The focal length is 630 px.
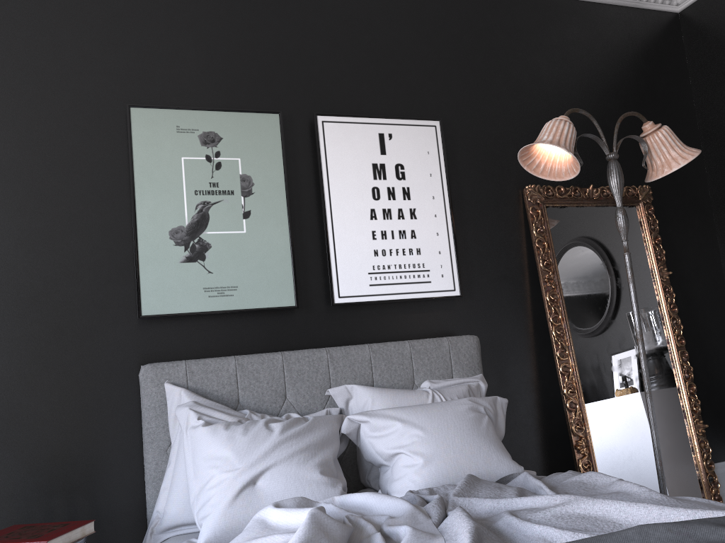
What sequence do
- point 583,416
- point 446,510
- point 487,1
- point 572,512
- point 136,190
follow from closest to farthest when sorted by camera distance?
point 572,512
point 446,510
point 136,190
point 583,416
point 487,1

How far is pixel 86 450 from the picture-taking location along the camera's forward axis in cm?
289

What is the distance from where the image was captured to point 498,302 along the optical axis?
3738mm

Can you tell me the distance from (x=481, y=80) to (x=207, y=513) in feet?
9.77

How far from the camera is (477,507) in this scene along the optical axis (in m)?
2.05

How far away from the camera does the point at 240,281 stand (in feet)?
10.5

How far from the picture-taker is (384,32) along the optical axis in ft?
12.3

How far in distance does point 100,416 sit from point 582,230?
2.97 meters

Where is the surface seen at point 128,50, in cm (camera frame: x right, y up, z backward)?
(-120, 120, -323)

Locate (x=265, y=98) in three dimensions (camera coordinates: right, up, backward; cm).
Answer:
(-53, 102, -344)

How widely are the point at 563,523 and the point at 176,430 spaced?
1.74 metres

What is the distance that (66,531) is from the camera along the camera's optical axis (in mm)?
2234

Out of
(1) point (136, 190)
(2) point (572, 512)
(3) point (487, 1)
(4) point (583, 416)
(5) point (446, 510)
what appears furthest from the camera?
(3) point (487, 1)

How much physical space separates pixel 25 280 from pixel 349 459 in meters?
1.75

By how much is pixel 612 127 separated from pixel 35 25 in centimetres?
350

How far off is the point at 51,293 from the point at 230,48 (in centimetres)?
159

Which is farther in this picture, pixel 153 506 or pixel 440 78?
pixel 440 78

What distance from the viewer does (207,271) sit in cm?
314

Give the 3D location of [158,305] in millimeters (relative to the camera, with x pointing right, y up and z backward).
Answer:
(-989, -106, -3040)

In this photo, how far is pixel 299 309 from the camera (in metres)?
3.32

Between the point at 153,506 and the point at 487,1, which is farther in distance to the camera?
the point at 487,1

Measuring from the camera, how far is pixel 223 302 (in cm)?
315
